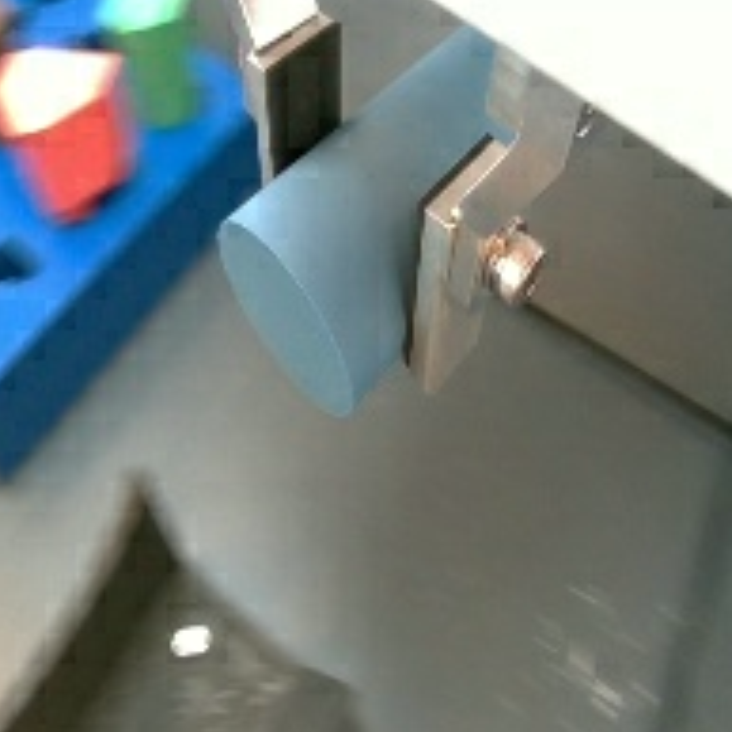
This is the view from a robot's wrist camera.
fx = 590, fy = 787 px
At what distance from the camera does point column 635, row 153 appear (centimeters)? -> 32.5 centimeters.
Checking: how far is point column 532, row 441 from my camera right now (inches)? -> 12.8 inches.
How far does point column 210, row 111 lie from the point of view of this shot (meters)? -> 0.364 meters.
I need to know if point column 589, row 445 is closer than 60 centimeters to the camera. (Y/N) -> Y.
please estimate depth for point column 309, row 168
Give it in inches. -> 5.0 inches.
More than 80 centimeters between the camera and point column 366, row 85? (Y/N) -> N.
